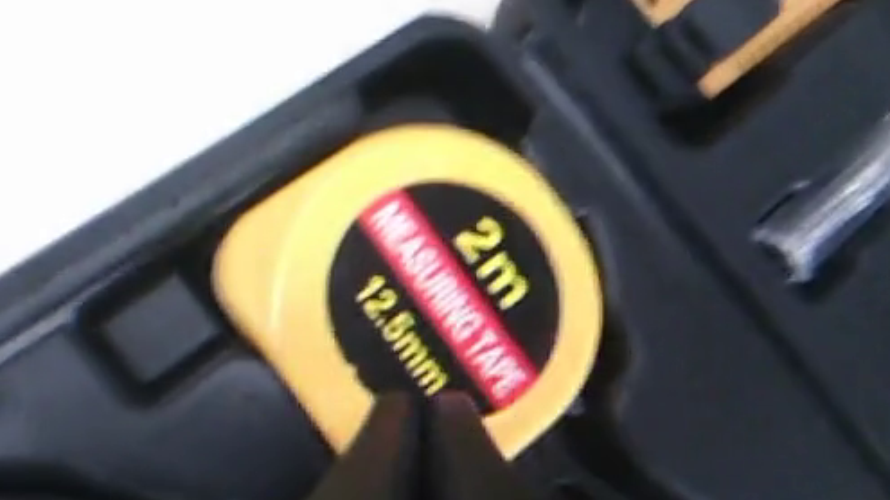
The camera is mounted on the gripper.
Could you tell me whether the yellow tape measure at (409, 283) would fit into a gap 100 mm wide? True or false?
True
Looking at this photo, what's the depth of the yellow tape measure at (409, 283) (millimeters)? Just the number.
140
